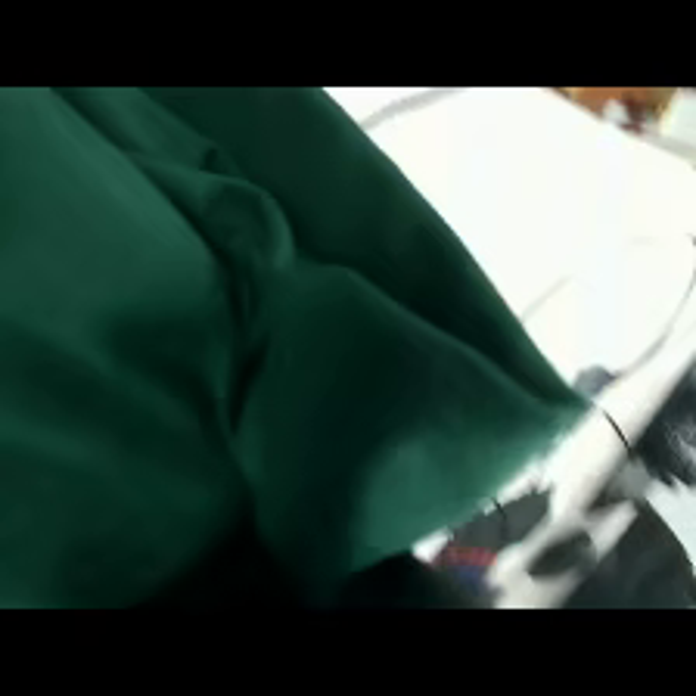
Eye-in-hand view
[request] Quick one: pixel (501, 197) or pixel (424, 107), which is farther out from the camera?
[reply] Looks like pixel (501, 197).
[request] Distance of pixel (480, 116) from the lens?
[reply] Depth: 47.9cm.
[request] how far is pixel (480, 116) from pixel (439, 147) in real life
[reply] Close to 4.1cm.
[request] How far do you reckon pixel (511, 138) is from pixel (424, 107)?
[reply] Roughly 9.7cm in a straight line.
